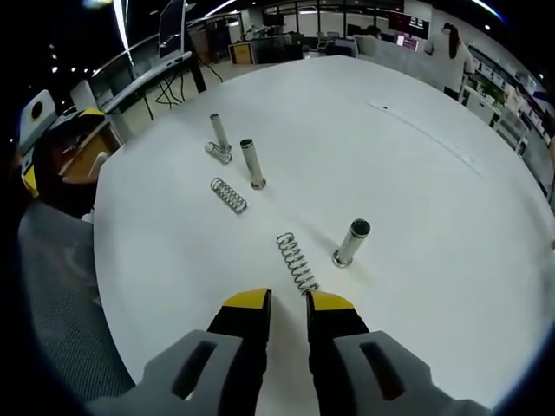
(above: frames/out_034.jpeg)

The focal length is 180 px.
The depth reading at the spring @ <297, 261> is 151 mm.
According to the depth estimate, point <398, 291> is 125 mm from the camera.
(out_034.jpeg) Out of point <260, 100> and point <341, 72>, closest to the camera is point <260, 100>.
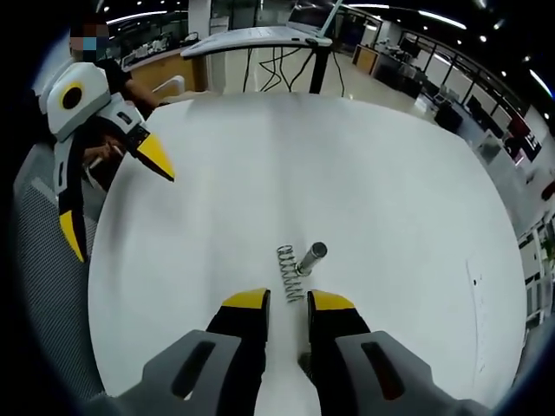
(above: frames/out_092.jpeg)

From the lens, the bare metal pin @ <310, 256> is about 124 mm away.
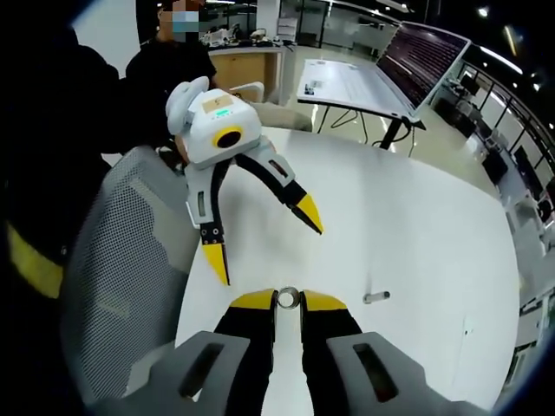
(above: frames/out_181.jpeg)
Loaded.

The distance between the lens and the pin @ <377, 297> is 211 mm.
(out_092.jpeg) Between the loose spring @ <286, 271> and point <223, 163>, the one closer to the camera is the loose spring @ <286, 271>.
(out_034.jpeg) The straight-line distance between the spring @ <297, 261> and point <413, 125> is 336 mm.
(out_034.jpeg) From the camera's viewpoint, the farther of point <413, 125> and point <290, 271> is point <413, 125>.
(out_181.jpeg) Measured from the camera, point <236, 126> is 133 mm away.
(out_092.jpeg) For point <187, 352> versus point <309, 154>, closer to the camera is point <187, 352>.
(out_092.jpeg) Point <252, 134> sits 263 mm from the camera.
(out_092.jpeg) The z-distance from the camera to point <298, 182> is 222 mm.
